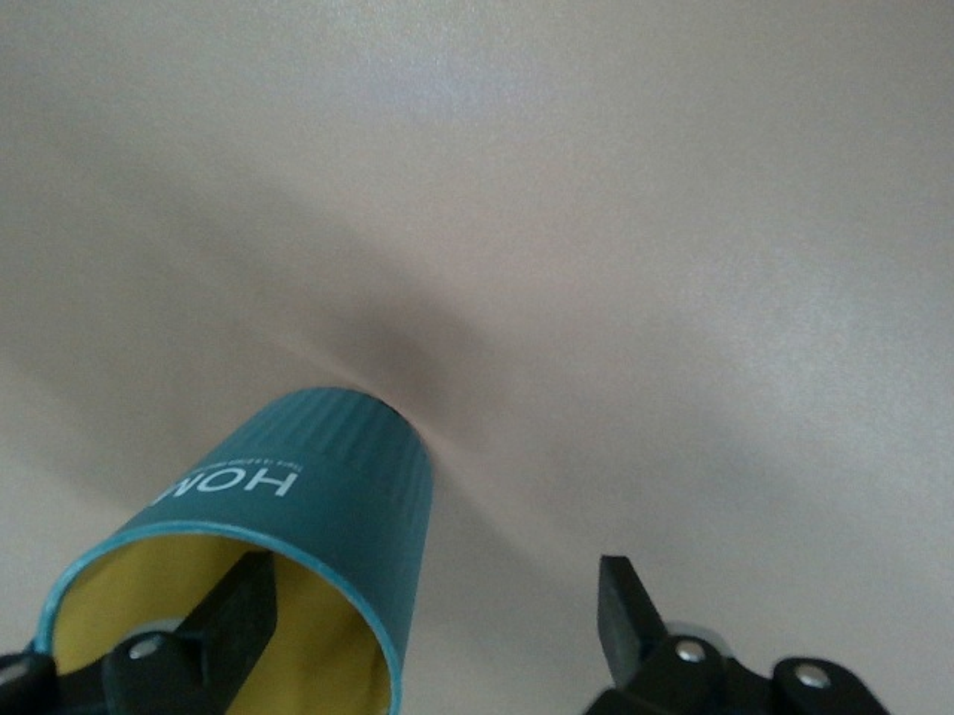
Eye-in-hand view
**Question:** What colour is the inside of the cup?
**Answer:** Mustard yellow.

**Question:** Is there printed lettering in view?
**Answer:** Yes, there is white lettering in view.

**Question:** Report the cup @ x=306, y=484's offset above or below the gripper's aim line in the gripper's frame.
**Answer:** Offset is 3 centimetres up.

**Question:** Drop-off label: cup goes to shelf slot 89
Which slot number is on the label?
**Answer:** The label says slot 89.

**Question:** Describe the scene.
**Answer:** A blue-teal cup with a yellow interior and white lettering lies on a plain, pale surface, its open end facing the camera. Two black gripper fingers reach in from the bottom edge, with the left one at the cup's opening. Soft shadows fall across the surface.

